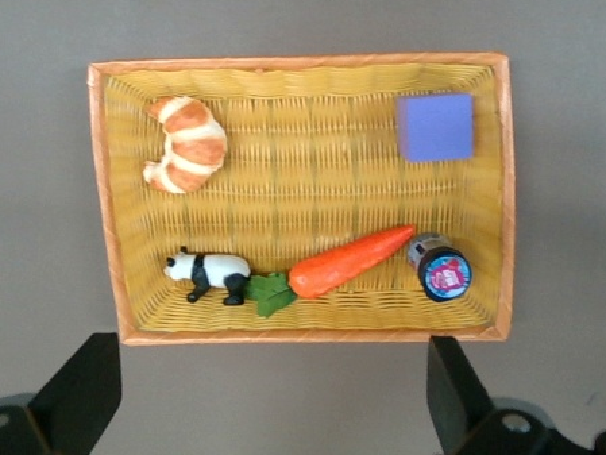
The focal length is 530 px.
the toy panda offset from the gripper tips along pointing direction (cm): 38.4
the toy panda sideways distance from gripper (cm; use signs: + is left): 9.4
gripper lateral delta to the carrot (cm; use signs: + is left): -2.6
